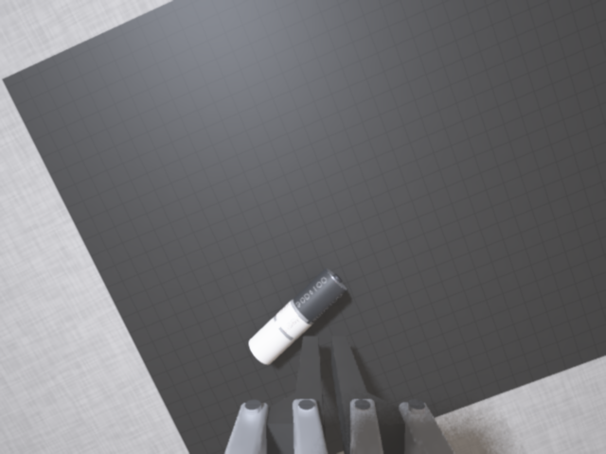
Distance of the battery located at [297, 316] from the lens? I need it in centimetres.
Approximately 14.3 cm.
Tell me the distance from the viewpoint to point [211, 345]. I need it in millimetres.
Approximately 160 mm.
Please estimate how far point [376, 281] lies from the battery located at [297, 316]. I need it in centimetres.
Approximately 4.1 cm.
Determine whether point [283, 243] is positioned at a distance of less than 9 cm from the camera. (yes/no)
No.
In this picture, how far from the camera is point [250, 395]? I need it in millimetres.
Approximately 163 mm.
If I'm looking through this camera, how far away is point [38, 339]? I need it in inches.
Approximately 6.3 in.
